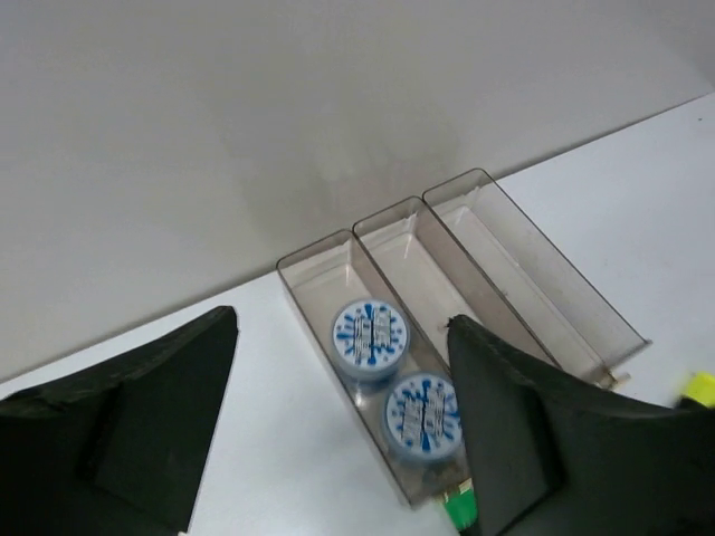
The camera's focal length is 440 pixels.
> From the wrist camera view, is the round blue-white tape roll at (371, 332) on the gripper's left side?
no
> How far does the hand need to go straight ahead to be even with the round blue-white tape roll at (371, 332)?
10.3 centimeters
